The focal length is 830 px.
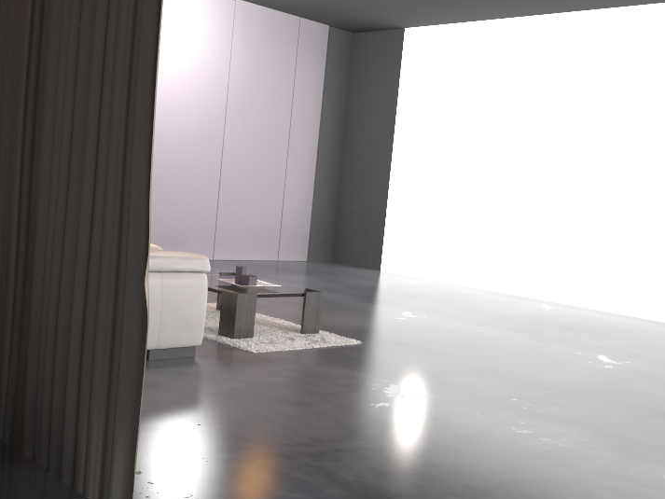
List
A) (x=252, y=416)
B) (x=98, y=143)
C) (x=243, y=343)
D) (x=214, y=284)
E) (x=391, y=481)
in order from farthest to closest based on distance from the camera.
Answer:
(x=214, y=284) > (x=243, y=343) > (x=252, y=416) > (x=391, y=481) > (x=98, y=143)

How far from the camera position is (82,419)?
6.25 ft

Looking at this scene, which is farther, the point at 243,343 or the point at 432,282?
the point at 432,282

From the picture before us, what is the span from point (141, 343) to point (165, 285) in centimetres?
238

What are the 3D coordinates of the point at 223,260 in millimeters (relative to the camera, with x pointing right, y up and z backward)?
(-1278, -130, -9634)

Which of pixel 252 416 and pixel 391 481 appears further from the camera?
pixel 252 416

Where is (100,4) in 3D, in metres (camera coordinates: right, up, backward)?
(-0.53, 0.56, -1.87)

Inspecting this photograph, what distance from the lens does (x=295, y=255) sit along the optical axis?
10.5 m

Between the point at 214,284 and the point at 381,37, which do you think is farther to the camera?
the point at 381,37

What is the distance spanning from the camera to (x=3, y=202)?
226cm

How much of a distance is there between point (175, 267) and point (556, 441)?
1.96m

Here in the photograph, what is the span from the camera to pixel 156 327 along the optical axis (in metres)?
4.07

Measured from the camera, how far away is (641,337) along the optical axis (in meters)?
6.68

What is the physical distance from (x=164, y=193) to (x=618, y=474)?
6741mm

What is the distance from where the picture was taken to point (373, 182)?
1046 centimetres

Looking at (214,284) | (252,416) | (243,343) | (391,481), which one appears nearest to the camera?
(391,481)

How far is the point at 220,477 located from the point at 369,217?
8.02 m

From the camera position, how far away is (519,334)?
20.3 feet

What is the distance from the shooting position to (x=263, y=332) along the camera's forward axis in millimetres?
5128

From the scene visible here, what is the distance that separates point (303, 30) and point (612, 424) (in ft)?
24.3

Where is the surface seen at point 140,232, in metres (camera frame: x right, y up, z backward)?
(-0.41, 0.04, -1.73)

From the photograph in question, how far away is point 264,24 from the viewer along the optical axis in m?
9.67

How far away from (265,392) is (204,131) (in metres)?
5.98
